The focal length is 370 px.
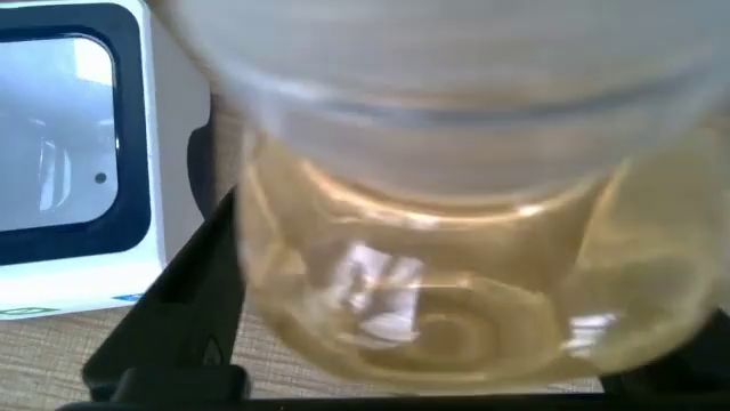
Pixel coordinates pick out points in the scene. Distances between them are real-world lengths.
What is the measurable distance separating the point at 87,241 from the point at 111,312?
68mm

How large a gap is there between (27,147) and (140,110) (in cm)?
4.3

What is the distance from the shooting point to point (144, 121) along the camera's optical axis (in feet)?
0.41

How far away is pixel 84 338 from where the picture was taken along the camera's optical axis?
0.17 m

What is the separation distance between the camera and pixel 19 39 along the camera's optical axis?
0.430 ft

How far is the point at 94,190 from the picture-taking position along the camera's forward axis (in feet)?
0.42

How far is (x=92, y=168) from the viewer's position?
12.9 cm

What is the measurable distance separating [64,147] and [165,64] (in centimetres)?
4.6

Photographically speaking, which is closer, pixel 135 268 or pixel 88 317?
pixel 135 268

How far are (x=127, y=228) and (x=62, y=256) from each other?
2.2 cm

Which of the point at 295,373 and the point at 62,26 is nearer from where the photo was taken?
the point at 62,26

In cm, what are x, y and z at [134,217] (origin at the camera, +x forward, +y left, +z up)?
(12.3, 7.6, -0.6)

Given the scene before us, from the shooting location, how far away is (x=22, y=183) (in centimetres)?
12.8

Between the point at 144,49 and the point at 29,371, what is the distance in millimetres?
153

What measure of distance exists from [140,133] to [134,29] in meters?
0.04

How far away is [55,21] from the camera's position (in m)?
0.13

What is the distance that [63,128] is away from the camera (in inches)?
5.12

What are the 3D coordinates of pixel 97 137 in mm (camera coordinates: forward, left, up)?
(131, 94, 22)

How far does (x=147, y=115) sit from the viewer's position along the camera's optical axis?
126 millimetres

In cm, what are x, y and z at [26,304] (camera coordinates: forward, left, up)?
(13.6, 12.4, -3.8)

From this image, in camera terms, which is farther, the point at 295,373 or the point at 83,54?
the point at 295,373
